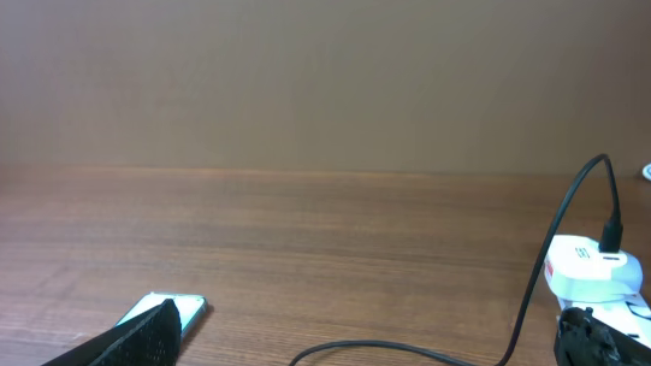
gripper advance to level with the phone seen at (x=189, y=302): 21 cm
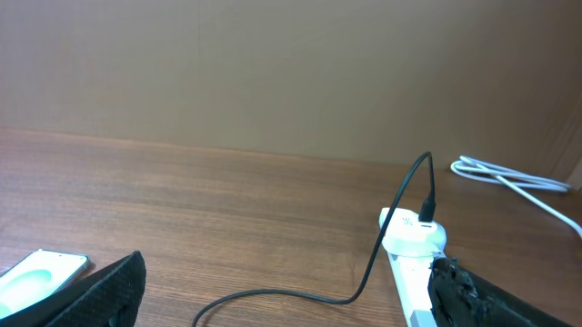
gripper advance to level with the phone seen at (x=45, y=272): 16 cm
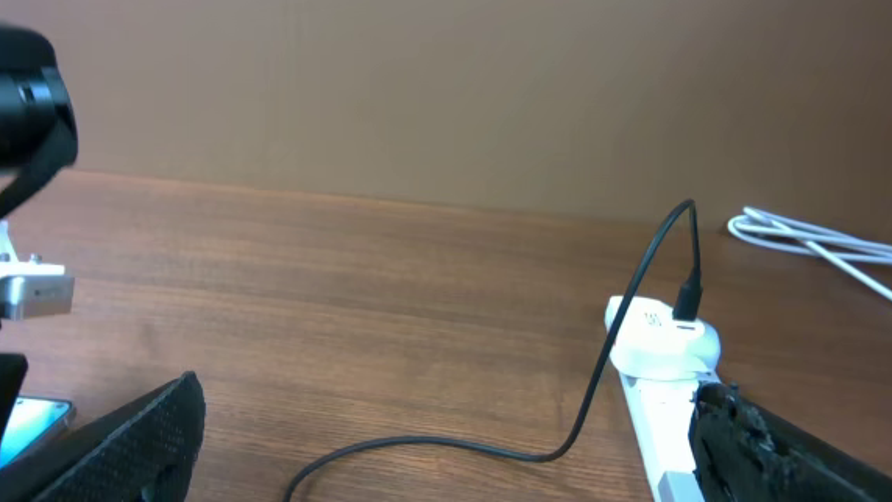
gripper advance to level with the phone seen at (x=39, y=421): 15 cm
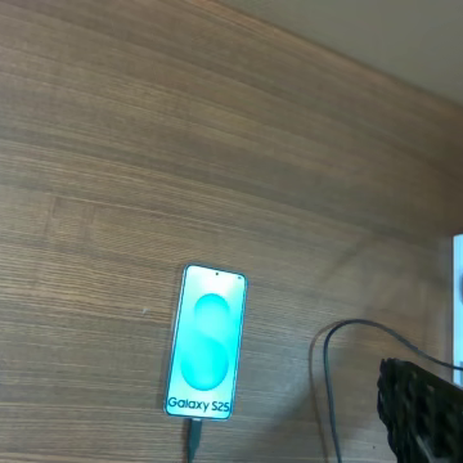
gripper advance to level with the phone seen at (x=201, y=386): 23 cm
